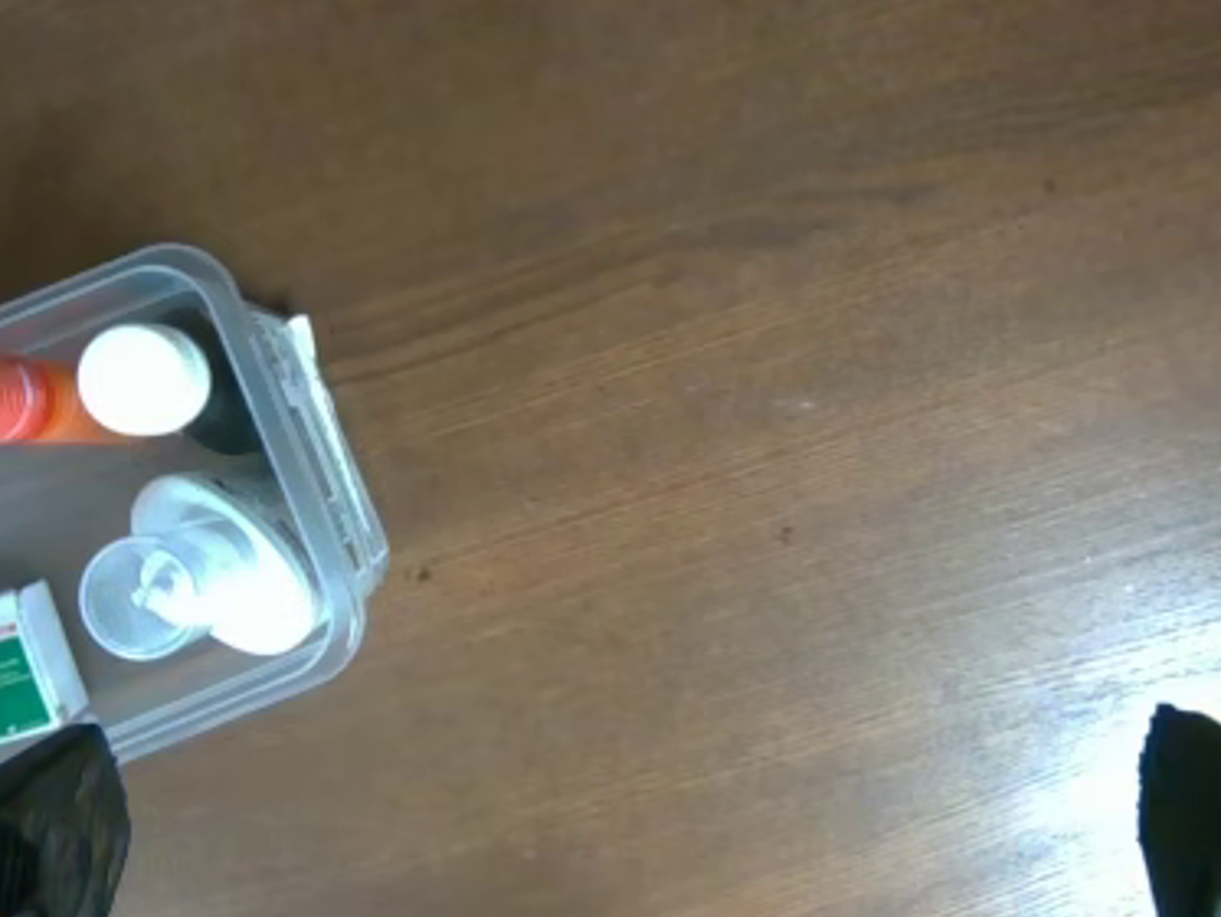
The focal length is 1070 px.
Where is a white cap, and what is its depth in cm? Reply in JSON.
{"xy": [145, 371], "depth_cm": 28.2}
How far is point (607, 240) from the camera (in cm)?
39.3
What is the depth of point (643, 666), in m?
0.395
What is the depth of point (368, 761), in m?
0.400
